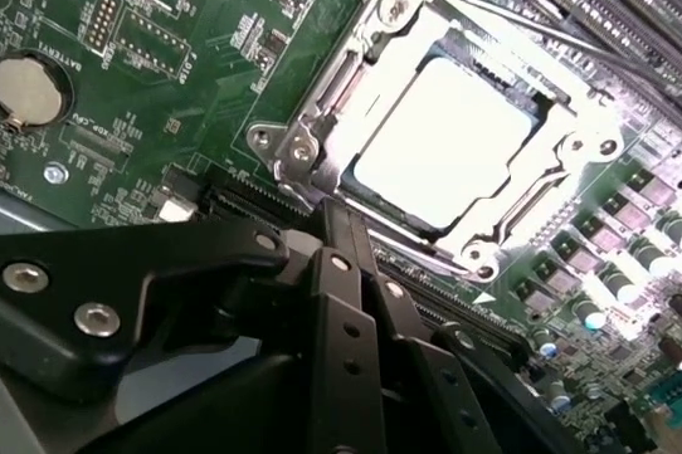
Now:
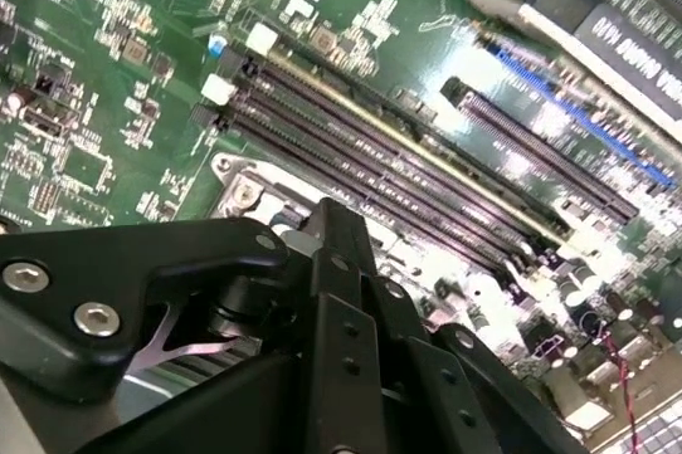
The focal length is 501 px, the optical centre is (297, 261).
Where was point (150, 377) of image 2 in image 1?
hidden
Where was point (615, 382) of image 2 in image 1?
out of view
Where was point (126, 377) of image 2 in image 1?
hidden
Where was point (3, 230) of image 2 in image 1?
[42, 69]
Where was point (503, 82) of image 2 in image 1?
out of view
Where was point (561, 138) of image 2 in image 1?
out of view
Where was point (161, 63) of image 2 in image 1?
out of view
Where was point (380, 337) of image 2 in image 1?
on the gripper
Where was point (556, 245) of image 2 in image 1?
out of view
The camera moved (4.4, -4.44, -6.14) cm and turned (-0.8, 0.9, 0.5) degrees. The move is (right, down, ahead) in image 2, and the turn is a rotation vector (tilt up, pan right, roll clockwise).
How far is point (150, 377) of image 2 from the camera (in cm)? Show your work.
Match in image 1: hidden, so can't triangulate
Depth by eye ~ 25.3 cm
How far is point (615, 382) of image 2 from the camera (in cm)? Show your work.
Match in image 1: out of view, so can't triangulate
Depth by eye ~ 23.8 cm
